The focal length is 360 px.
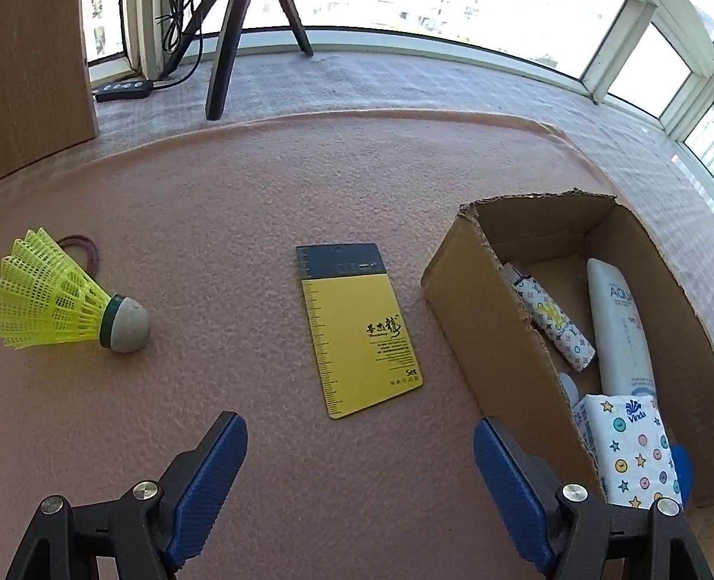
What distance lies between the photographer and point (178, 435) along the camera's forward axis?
0.14 meters

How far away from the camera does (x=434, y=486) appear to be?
14.7 cm

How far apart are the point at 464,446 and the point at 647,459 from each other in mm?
95

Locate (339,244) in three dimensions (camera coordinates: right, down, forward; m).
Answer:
(-0.010, -0.027, 0.213)

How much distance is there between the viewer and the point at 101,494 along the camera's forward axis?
112mm

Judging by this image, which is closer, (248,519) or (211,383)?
(248,519)

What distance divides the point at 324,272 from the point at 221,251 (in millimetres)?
61

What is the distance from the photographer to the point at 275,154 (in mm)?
251

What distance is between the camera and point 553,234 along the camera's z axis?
22.1 centimetres

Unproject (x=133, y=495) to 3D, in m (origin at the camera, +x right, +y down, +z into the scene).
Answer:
(-0.054, 0.048, 0.063)

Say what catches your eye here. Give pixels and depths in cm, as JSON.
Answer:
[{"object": "shuttlecock", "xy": [67, 295], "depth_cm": 12.4}, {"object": "desk", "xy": [301, 505], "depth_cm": 13.2}]

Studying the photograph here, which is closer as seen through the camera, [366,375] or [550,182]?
[366,375]

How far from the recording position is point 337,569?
0.389ft

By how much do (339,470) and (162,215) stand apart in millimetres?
183

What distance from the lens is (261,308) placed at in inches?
7.13

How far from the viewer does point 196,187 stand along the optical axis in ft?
0.72

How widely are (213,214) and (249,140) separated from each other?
0.276 ft

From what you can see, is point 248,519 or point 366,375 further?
point 366,375
